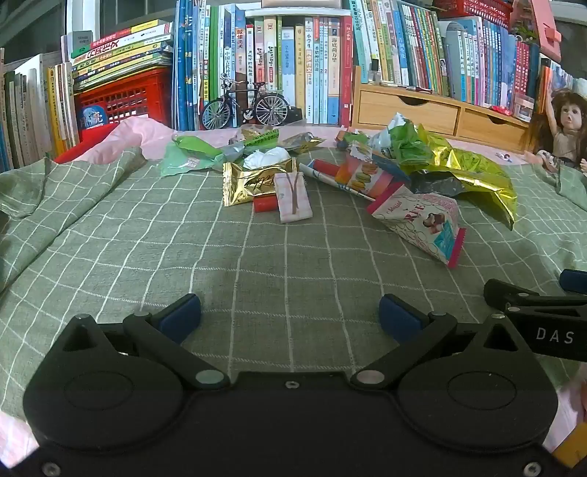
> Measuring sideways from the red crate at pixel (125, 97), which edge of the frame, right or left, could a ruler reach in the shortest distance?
left
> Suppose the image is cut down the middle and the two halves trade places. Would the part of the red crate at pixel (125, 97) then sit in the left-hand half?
no
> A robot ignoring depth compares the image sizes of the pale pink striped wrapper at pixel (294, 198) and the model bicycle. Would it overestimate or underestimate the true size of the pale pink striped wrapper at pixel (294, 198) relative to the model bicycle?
overestimate
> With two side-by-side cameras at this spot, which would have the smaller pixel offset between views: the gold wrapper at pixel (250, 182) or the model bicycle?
the model bicycle
